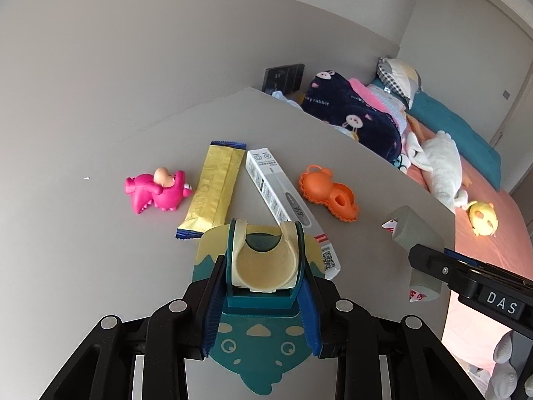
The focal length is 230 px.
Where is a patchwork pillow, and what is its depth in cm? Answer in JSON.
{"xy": [396, 74], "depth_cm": 128.5}
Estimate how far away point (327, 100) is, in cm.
54.8
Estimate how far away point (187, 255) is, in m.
0.202
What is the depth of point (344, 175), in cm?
31.9
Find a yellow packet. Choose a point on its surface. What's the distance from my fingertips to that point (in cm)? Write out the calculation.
Where the fingertips would meet: pixel (262, 271), depth ≈ 13.1 cm
Yellow packet: pixel (208, 209), depth ≈ 21.4 cm
Forward = object depth - fingertip depth = 21.4 - 13.1 = 8.3 cm
Right of the fingertips ≈ -5.1 cm
Down from the fingertips ≈ -3.5 cm
Total distance = sqrt(forward^2 + right^2 + down^2) = sqrt(8.3^2 + (-5.1)^2 + (-3.5)^2) = 10.4 cm
